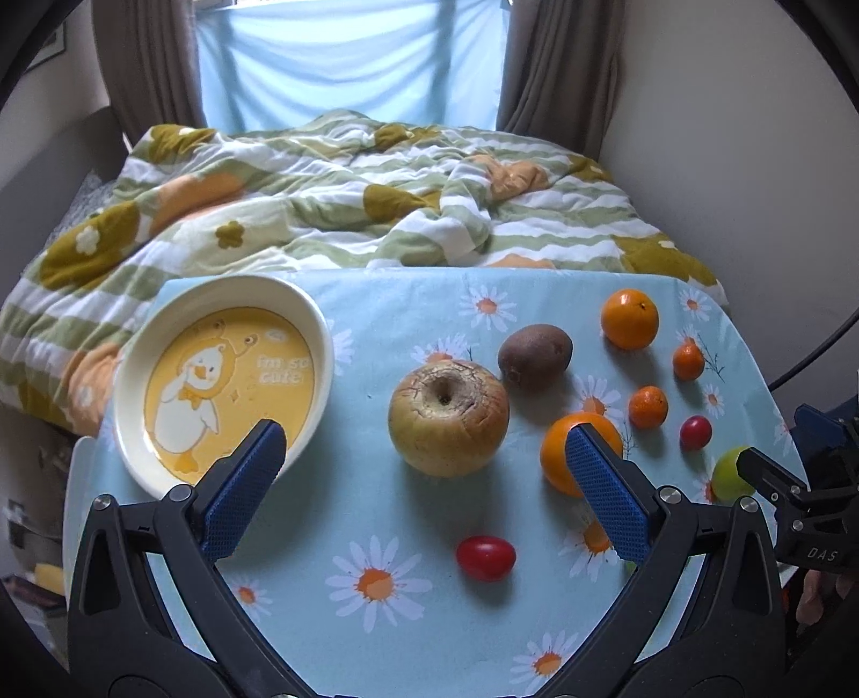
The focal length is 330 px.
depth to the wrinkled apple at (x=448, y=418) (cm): 17
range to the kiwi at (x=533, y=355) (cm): 23
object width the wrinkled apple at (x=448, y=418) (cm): 7
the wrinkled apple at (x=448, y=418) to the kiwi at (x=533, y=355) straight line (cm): 9
